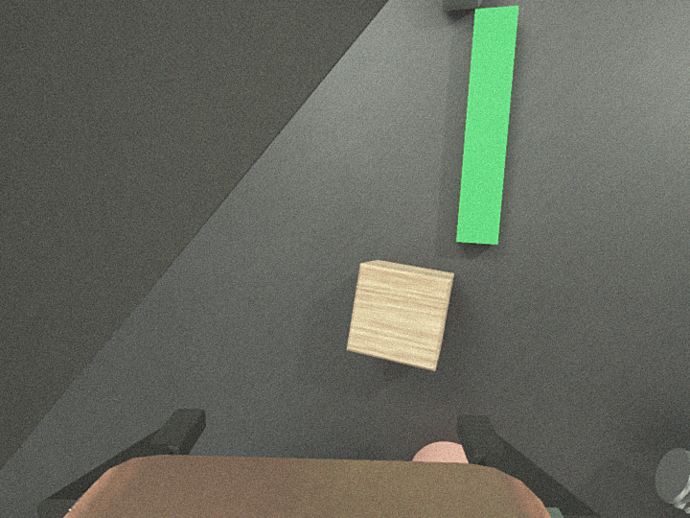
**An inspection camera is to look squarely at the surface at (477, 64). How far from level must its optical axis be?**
90°

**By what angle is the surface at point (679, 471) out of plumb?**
0°

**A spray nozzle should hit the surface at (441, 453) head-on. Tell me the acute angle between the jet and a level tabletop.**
1°

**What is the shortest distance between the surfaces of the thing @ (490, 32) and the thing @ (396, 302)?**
1.4 centimeters

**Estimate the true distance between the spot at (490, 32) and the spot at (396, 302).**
11.7 centimeters

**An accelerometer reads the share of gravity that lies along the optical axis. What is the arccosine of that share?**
16°

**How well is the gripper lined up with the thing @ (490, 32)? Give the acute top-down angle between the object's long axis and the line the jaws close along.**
87°

